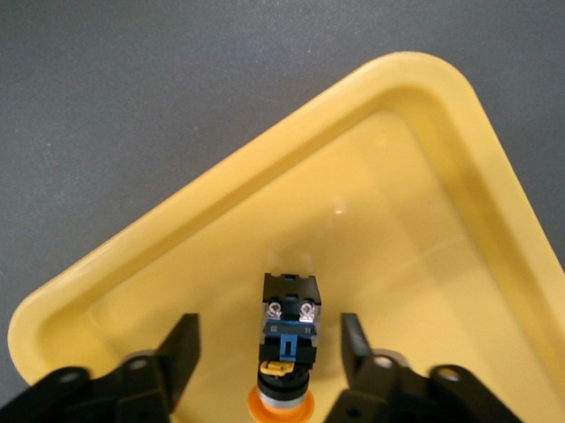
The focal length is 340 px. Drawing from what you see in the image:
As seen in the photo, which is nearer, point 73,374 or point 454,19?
point 73,374

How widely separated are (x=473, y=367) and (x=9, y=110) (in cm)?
31.0

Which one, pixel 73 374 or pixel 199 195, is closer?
pixel 73 374

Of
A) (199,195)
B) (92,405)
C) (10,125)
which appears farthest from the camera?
(10,125)

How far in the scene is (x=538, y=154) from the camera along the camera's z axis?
0.190 meters

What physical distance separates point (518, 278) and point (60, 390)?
0.711 ft

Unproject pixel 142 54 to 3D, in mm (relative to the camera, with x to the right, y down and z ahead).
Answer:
(-72, -81, 172)

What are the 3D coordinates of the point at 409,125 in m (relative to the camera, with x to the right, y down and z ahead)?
(0.065, -0.046, 0.179)

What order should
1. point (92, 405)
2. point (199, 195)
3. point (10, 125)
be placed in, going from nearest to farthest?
point (92, 405)
point (199, 195)
point (10, 125)

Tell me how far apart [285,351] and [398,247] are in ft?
0.284

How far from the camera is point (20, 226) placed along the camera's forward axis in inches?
7.52

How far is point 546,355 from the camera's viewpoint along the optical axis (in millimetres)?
215

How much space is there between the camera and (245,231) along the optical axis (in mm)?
192

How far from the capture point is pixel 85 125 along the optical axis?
0.587 feet

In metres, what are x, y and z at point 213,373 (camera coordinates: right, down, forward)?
(-0.045, 0.101, 0.214)

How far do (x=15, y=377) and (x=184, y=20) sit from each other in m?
0.239

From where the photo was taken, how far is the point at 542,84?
18.1cm

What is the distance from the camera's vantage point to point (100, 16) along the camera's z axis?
167 mm

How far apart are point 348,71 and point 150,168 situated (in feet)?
0.384

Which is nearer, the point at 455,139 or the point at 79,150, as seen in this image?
the point at 455,139

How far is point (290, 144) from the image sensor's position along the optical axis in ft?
0.506

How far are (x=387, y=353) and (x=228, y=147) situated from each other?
15.7 centimetres

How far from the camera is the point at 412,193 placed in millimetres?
190
